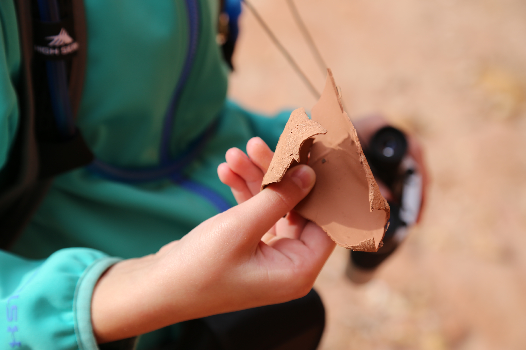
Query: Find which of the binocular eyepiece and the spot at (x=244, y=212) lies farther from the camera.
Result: Looks like the binocular eyepiece.
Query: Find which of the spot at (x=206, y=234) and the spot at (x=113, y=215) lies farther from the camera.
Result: Looks like the spot at (x=113, y=215).
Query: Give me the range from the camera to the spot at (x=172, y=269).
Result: The depth is 8.2 inches.
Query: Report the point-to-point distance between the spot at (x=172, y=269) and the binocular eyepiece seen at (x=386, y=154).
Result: About 7.6 inches.
